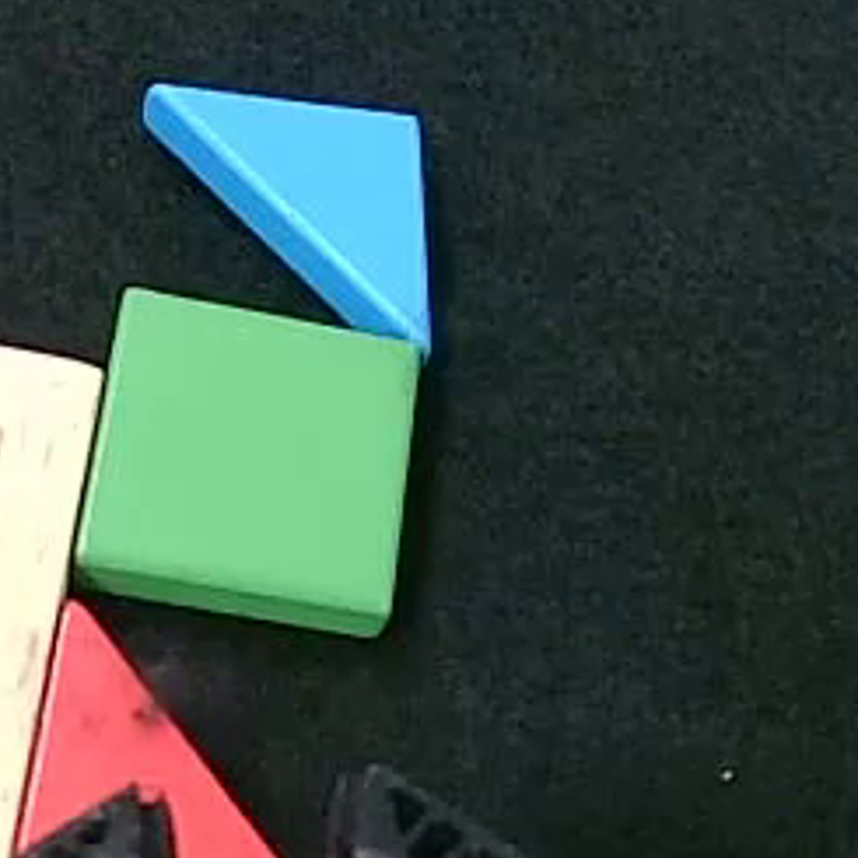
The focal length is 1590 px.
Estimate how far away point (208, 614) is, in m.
0.181
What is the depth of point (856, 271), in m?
0.211
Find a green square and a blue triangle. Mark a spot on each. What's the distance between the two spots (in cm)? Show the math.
Green square: pixel (246, 481), depth ≈ 17.8 cm
Blue triangle: pixel (327, 176), depth ≈ 19.4 cm
Difference in the image plane ≈ 4.0 cm
Depth difference = 19.4 − 17.8 = 1.6 cm
Straight-line distance = √(difference in the image plane² + depth difference²) = √(4.0² + 1.6²) = 4.3 cm
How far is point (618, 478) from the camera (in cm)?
19.5
